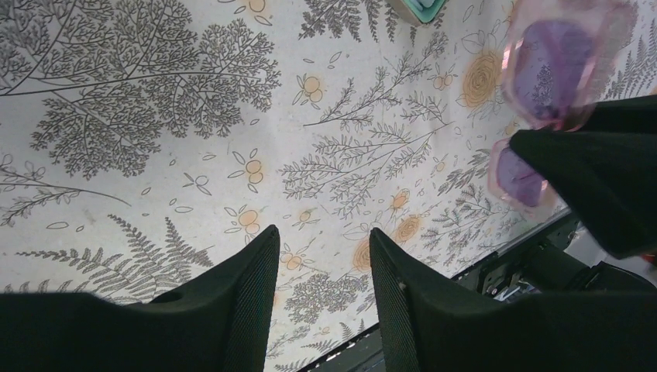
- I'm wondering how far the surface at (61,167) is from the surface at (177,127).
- That's roughly 5.6 centimetres.
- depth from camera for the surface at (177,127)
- It's roughly 17.5 centimetres from the lens.
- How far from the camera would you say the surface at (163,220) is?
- It's 19.3 centimetres away.
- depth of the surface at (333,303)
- 30.8 centimetres or so.
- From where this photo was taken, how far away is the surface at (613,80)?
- Maybe 37.7 centimetres.
